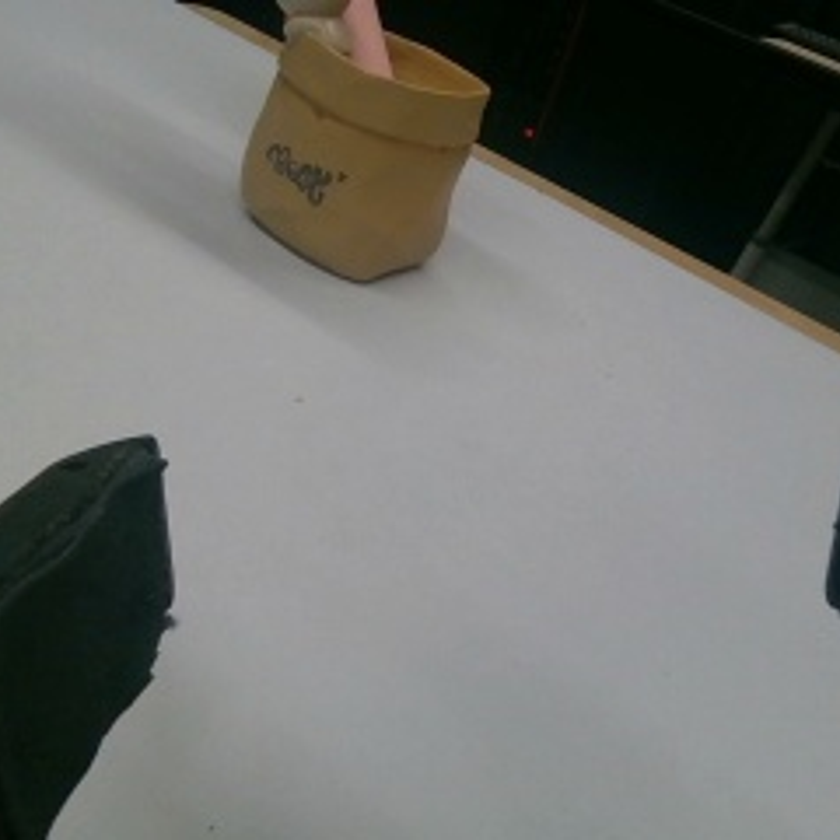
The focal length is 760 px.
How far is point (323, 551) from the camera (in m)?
0.184
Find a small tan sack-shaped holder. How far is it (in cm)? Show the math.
Position in the image: (362, 138)
Edge pixels: (262, 116), (452, 187)
Size in pixels = √((452 − 262)² + (187 − 116)²) = 203 px
Real size ≈ 7.6 cm
Depth = focal length × real size / size in pixels = 760 × 7.6 / 203 = 28.5 cm
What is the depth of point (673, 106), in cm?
164.3
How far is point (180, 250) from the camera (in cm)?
27.7
